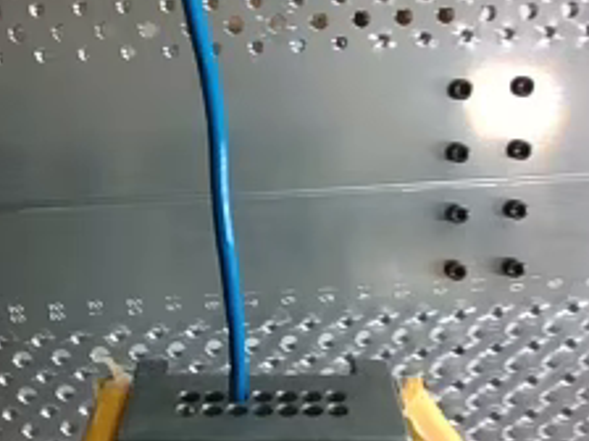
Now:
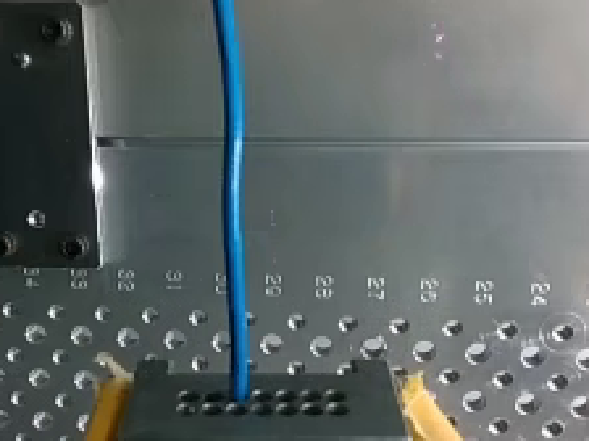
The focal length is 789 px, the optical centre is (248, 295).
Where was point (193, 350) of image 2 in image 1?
out of view
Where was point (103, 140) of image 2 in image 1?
out of view
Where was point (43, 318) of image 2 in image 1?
out of view
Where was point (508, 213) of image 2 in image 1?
out of view
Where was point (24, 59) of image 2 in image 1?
out of view
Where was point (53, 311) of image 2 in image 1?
out of view
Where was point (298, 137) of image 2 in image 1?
out of view
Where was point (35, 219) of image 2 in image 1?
out of view
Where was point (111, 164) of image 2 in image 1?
out of view
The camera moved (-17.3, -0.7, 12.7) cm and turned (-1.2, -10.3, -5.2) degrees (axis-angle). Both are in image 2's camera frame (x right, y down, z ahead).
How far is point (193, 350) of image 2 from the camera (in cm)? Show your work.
In image 1: out of view, so can't triangulate
Depth by eye ≈ 32.3 cm
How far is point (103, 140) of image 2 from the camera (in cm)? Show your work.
In image 1: out of view, so can't triangulate
Depth by eye ≈ 30.4 cm
